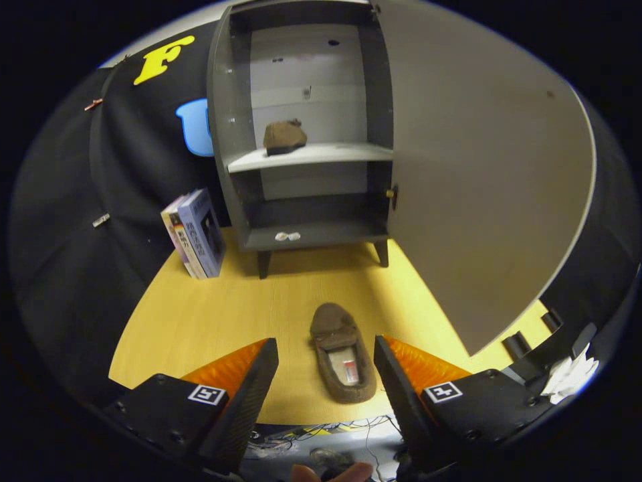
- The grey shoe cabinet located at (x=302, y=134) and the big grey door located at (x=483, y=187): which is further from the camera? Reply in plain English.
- Between the grey shoe cabinet located at (x=302, y=134) and the big grey door located at (x=483, y=187), the one lying at greater depth is the grey shoe cabinet.
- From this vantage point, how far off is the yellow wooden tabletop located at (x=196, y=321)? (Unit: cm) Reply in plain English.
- The yellow wooden tabletop located at (x=196, y=321) has a depth from the camera of 42.8 cm.
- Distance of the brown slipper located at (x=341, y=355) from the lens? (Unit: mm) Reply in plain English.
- In camera coordinates, the brown slipper located at (x=341, y=355) has a depth of 340 mm.
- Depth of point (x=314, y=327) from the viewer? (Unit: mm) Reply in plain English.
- From where the picture was taken, point (x=314, y=327) is about 377 mm away.
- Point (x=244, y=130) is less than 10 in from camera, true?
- no
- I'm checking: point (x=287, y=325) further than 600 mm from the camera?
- no
